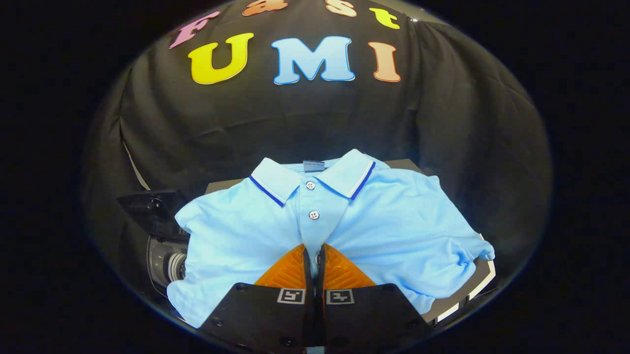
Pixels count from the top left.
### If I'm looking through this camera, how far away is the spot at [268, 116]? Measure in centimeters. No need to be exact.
63 cm.

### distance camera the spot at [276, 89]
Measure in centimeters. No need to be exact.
56 cm.

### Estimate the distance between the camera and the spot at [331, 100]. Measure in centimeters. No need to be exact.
64 cm.

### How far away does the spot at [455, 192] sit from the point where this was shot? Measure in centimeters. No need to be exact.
66 cm.

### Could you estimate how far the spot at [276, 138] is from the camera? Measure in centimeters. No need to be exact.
71 cm.

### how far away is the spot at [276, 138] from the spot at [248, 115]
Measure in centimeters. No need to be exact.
19 cm.

